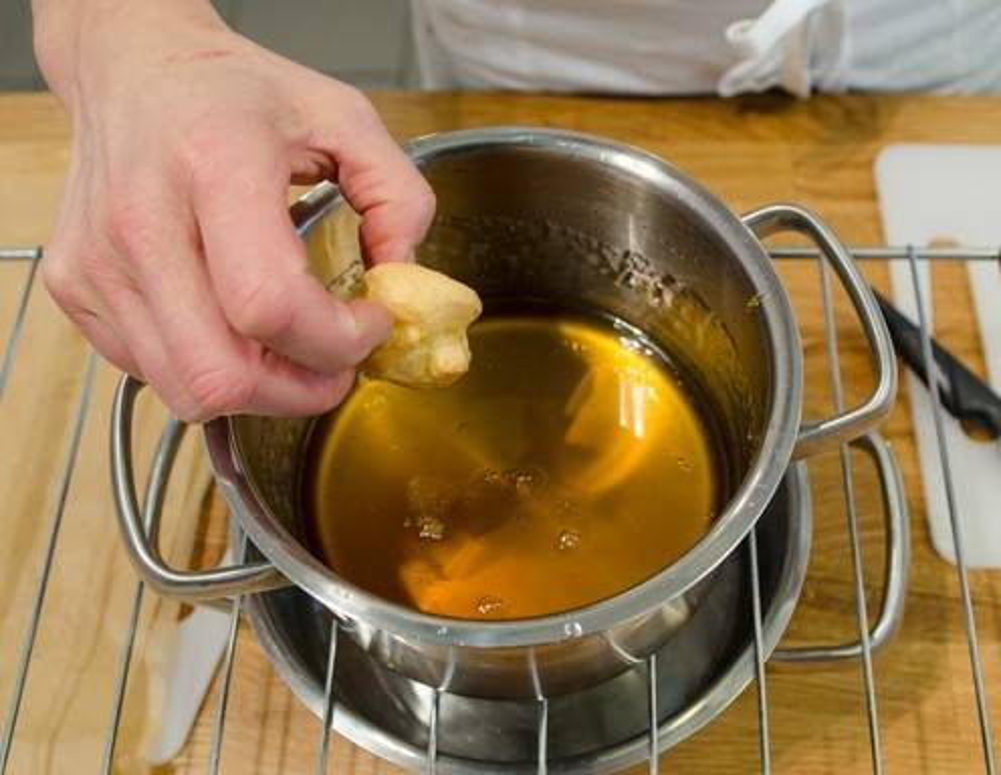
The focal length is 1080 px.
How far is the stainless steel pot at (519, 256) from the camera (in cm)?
52.1
